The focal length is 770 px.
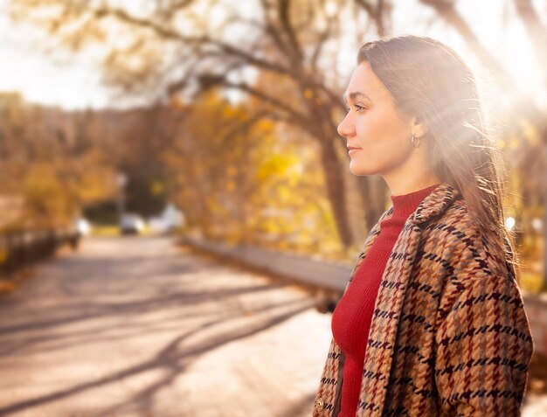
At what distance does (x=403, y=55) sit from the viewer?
2.00 m

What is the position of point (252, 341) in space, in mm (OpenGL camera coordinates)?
(-289, -1872, -10883)

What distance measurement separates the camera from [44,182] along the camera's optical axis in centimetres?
4694

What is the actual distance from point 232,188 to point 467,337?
26.4m

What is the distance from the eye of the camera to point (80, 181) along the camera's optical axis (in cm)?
7319

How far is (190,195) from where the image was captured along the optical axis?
41.8 m

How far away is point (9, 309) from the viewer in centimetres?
1555

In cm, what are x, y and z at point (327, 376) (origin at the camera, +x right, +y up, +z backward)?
(16, -50, -229)

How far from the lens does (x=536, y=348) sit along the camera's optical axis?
331 inches

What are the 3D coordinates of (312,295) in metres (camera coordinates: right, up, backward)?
(0.82, -1.85, -16.38)

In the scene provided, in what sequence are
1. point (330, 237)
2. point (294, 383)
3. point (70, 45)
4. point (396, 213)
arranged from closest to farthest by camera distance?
point (396, 213) < point (294, 383) < point (70, 45) < point (330, 237)

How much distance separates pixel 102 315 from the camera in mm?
14180

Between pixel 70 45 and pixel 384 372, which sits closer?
pixel 384 372

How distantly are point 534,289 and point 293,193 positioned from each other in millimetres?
16790

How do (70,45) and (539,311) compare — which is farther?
(70,45)

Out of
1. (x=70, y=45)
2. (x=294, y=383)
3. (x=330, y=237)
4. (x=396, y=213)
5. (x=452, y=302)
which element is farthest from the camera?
(x=330, y=237)

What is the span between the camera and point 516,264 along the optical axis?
2.12 m

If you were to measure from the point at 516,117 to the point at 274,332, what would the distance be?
5.35m

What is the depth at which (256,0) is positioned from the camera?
70.5 ft

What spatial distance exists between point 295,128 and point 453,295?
24917 millimetres

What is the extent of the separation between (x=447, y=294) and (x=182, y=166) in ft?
119

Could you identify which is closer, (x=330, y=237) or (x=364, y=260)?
(x=364, y=260)

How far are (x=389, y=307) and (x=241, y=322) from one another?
10984 millimetres
